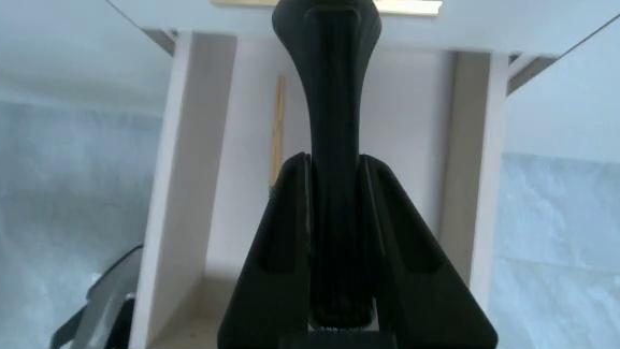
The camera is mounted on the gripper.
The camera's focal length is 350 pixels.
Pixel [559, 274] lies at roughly 845 millimetres from the camera.
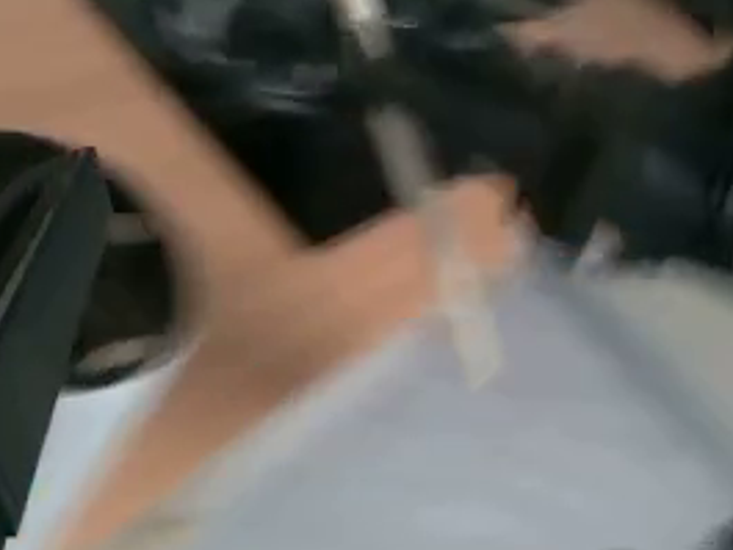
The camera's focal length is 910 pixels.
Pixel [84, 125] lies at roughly 729 millimetres from the camera.
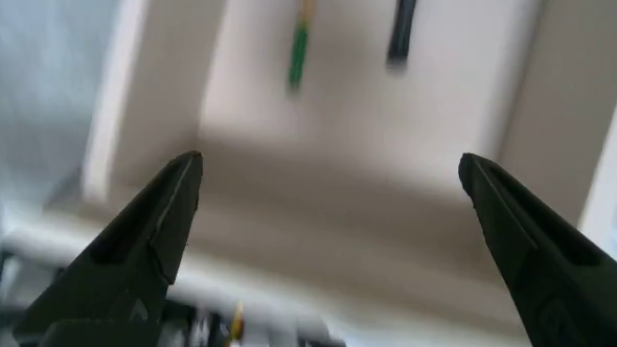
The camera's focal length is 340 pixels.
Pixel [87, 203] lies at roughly 252 millimetres from the camera.
